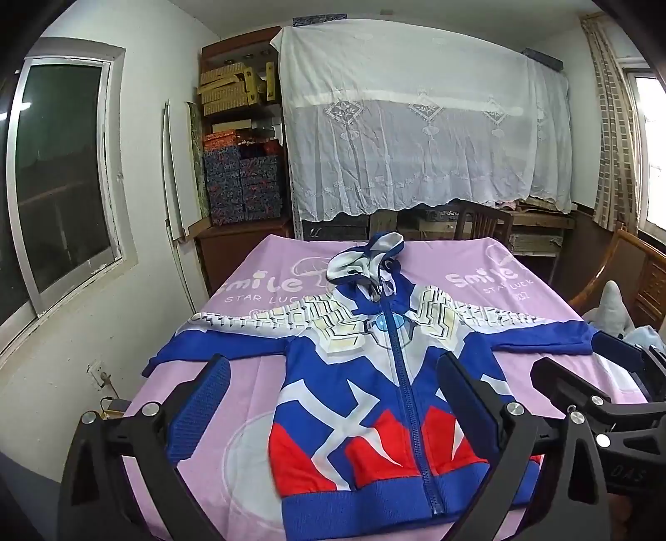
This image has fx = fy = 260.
At which pixel can you see the hood, and how far away, in centimetres?
=> (366, 258), 66.4 cm
Give me the range from the camera to the pink cloth-covered table at pixel (250, 375).
=> Around 35.8 cm.
How far does the camera sit from pixel (448, 338)?
=> Around 40.8 cm.
